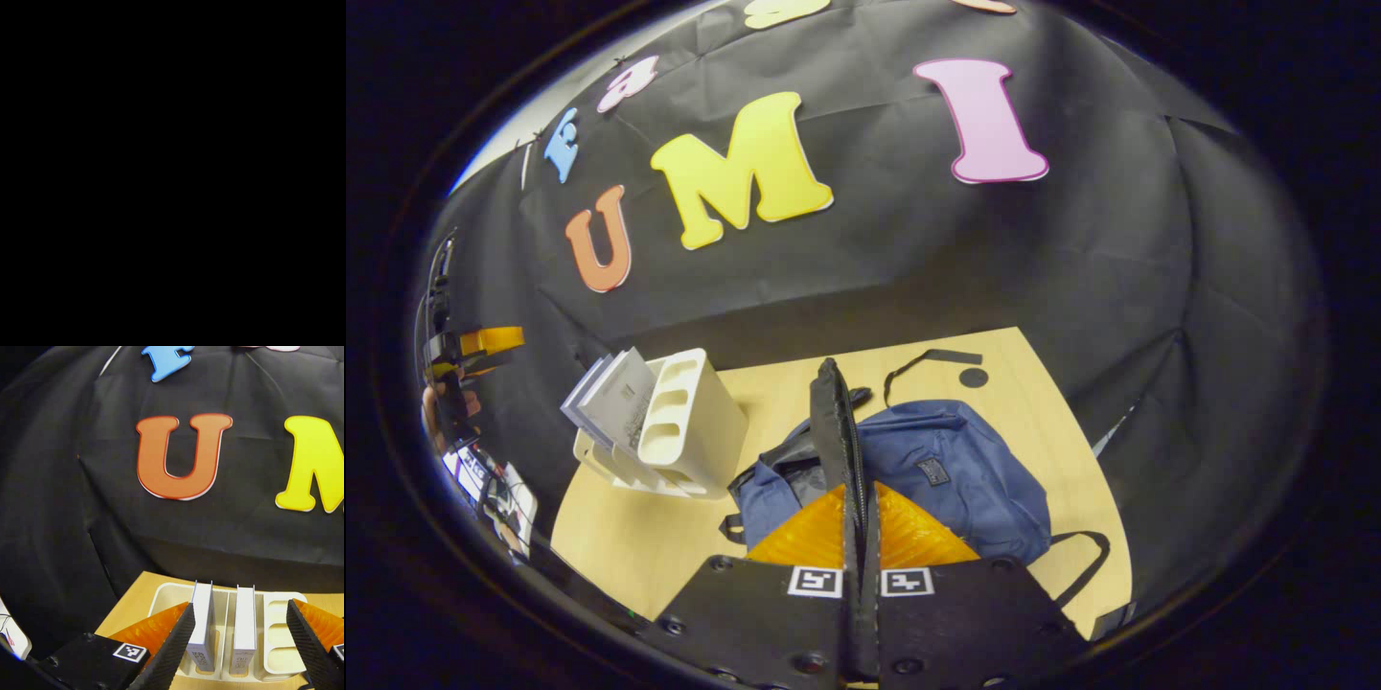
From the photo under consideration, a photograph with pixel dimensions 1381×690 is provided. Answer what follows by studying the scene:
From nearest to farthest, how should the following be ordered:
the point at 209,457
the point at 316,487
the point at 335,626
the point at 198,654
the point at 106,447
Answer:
the point at 335,626, the point at 198,654, the point at 316,487, the point at 209,457, the point at 106,447

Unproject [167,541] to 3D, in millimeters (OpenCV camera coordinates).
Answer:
(-20, 91, 673)

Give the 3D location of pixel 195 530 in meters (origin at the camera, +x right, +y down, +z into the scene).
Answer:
(0.073, 0.046, 0.589)

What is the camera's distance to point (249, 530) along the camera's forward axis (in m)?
0.50

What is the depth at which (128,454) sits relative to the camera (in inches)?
23.43

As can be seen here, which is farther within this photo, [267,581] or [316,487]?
[267,581]

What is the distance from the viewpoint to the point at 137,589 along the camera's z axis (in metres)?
0.62

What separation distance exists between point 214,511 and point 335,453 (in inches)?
14.86

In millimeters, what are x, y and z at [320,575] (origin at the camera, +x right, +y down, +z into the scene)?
(447, 212, 431)

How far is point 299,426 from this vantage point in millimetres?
324

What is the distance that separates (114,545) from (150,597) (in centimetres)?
29.3

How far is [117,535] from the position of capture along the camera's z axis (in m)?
0.74

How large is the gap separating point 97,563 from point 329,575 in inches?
35.11

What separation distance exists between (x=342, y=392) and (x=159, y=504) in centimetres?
64.9

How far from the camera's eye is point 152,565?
0.78m

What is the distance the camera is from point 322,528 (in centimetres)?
38.0

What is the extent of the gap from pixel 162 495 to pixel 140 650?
0.54 meters

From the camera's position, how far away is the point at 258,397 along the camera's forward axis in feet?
1.15

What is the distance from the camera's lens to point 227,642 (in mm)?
355

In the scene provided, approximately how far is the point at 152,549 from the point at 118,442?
453 millimetres

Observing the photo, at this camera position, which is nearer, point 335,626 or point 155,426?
point 335,626

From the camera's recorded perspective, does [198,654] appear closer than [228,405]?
Yes

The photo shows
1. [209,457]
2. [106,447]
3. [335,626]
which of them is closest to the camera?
[335,626]
